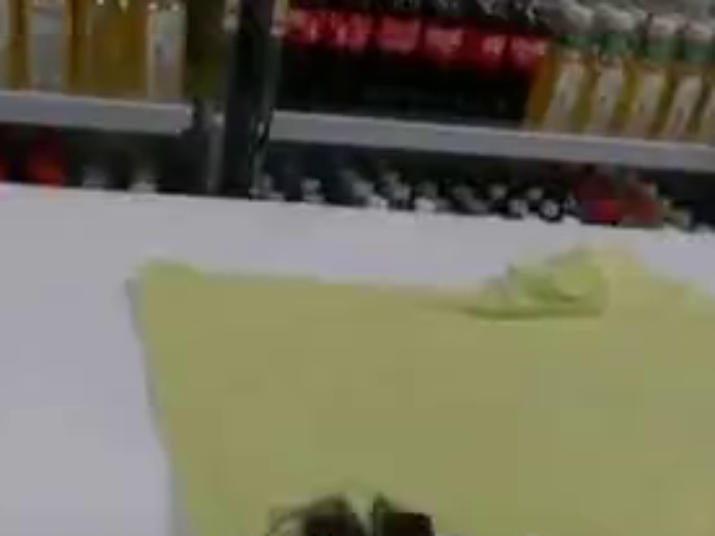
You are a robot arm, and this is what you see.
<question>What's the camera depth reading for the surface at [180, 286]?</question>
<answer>About 537 mm.</answer>
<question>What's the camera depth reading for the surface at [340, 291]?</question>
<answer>About 580 mm.</answer>
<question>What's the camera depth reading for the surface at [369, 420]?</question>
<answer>About 449 mm.</answer>
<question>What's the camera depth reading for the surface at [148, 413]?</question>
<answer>About 417 mm.</answer>
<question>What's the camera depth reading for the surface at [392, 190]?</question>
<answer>About 1391 mm.</answer>
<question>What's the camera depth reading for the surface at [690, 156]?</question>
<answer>About 1454 mm.</answer>
